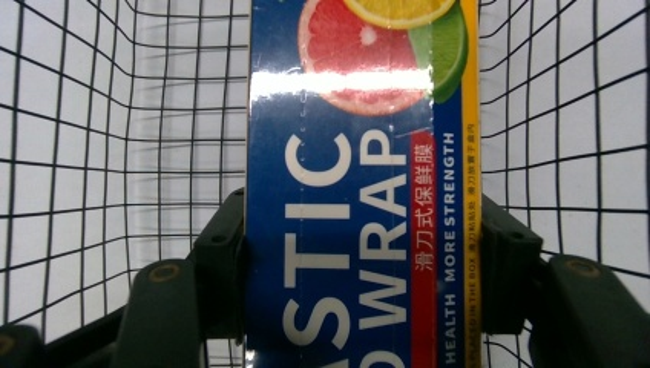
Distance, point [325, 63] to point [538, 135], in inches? around 4.1 inches
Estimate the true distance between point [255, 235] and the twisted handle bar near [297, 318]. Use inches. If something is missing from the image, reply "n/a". n/a
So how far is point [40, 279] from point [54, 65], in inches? around 3.8 inches
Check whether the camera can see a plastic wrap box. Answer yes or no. yes
